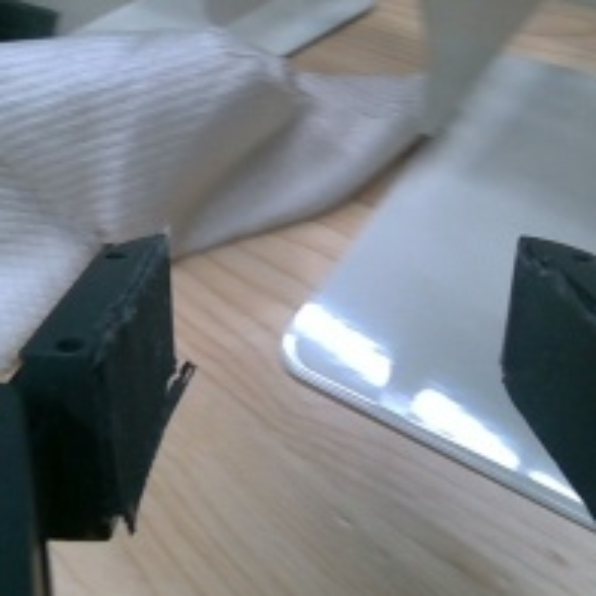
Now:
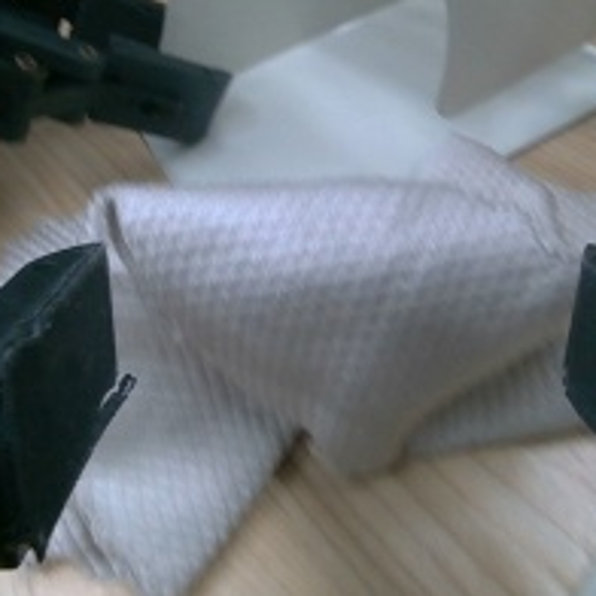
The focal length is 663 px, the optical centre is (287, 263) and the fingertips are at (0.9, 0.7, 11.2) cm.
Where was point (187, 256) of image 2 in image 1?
out of view
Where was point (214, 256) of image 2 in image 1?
[8, 85]
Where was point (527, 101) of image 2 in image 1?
[294, 21]
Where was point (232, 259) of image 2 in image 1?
[21, 86]
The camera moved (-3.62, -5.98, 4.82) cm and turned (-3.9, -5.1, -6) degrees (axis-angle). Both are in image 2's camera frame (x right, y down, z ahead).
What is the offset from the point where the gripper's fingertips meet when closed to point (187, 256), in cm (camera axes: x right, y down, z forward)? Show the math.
Match in image 1: out of view, so can't triangulate
Estimated depth ≈ 11.4 cm
Right of the camera = (x − centre x) × depth / focal length = (187 − 287) × 11.4 / 663 = -1.7 cm
Down from the camera = (y − centre y) × depth / focal length = (256 − 263) × 11.4 / 663 = -0.1 cm
Offset = (right, down, depth) − fingertips = (-1.7, -0.1, 11.4) − (0.9, 0.7, 11.2) = (-2.6, -0.8, 0.2) cm
Would closing now pinch that exact spot? maybe
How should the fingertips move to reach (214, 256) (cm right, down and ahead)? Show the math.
Match in image 1: (8, 85)
Lens distortion: small
Without the rotation = (8, 85) rotated by (3.9, 5.1, 6) degrees = (92, 17)
Shift in y = 17 − 256 = -239 px
Pixels from centre = 17 − 263 = -246 px
Depth = (focal length × move down − pixels from centre × move ahead) / shift = (663 × (-5.98) − (-246) × 4.82) / (-239) = (-3964.74 − (-1185.72)) / (-239) = -2779.02 / (-239) = 11.6 cm
Right of the camera = (x − centre x) × depth / focal length = (214 − 287) × 11.6 / 663 = -1.3 cm
Down from the camera = (y − centre y) × depth / focal length = (256 − 263) × 11.6 / 663 = -0.1 cm
Offset = (right, down, depth) − fingertips = (-1.3, -0.1, 11.6) − (0.9, 0.7, 11.2) = (-2.2, -0.8, 0.4) cm
Would closing now pinch that exact spot? maybe
